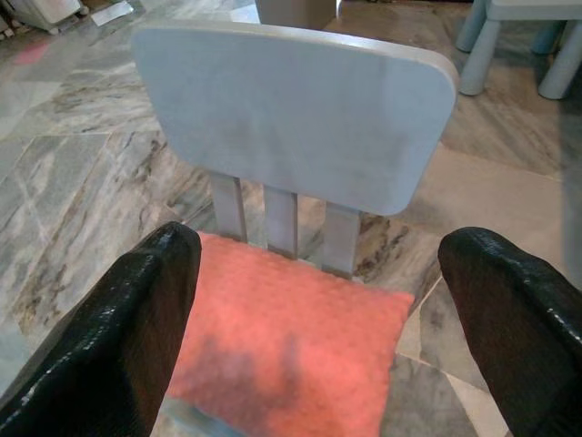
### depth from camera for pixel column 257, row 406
41.4 centimetres

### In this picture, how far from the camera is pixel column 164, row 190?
112.2 centimetres

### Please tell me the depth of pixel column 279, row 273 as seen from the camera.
50.4 centimetres

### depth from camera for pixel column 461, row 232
9.6 centimetres

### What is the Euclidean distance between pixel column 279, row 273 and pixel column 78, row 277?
74.2 centimetres

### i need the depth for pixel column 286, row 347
43.6 centimetres

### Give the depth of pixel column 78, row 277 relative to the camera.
99.3 centimetres

